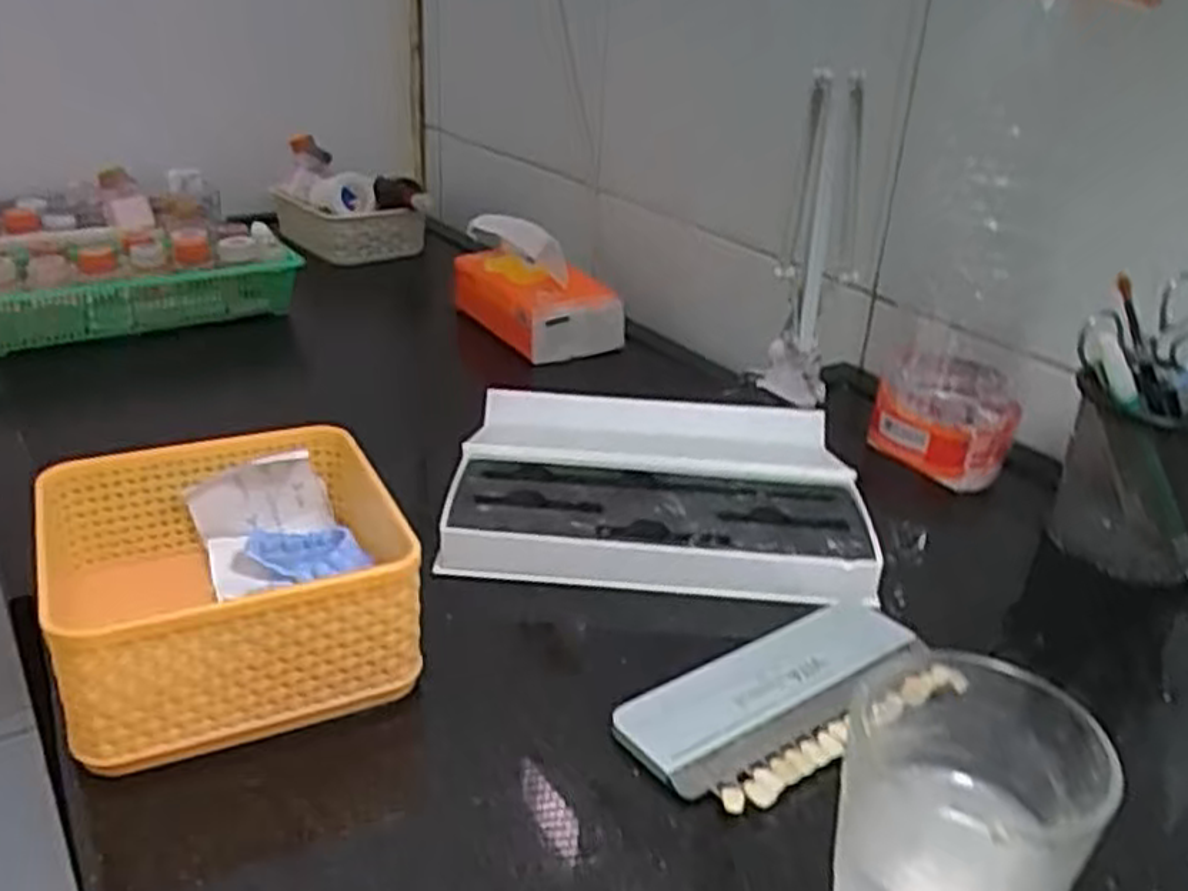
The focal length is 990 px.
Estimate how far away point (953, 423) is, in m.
0.610
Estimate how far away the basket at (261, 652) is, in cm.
40.9
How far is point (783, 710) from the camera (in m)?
0.396
